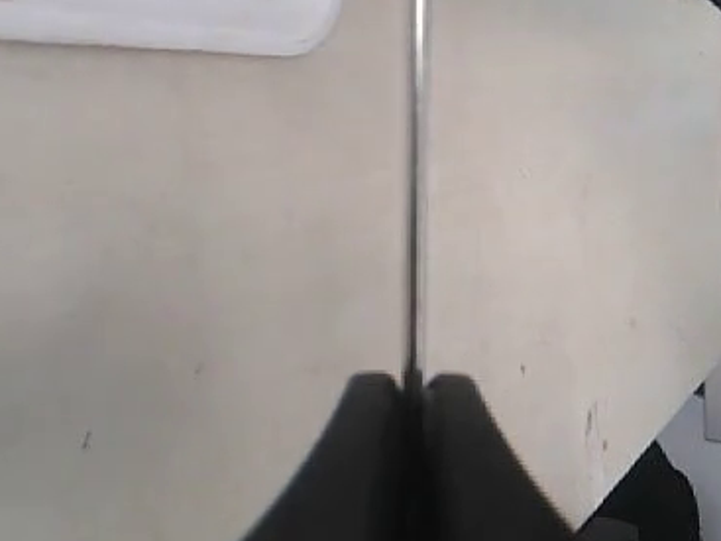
<question>Which lies at the greater depth: the point at <30, 540> or the point at <285, 211>?</question>
<answer>the point at <285, 211></answer>
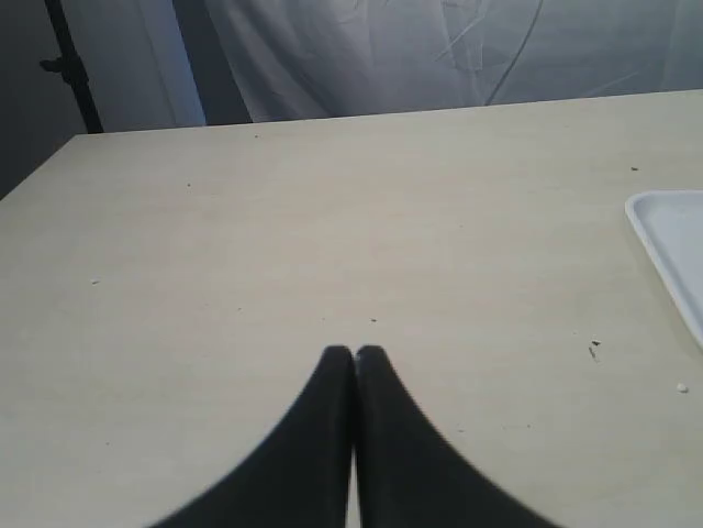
<question>Which lies at the greater depth: the point at <78, 64> or the point at <560, 405>?</question>
<answer>the point at <78, 64></answer>
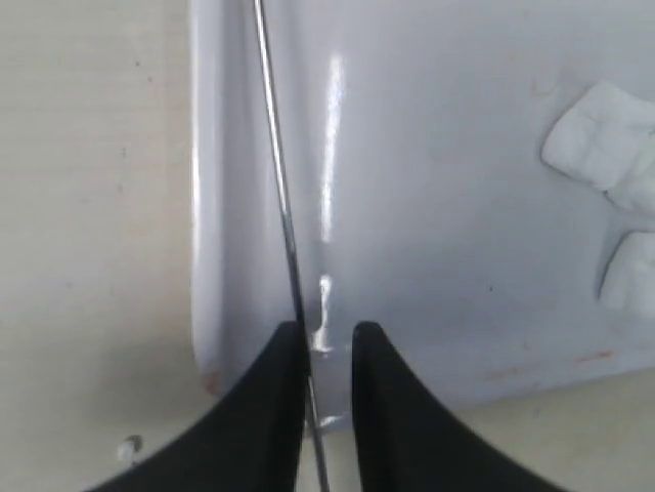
<question>Which lies at the greater depth: the point at <85, 75> or the point at <351, 147>?</question>
<answer>the point at <351, 147></answer>
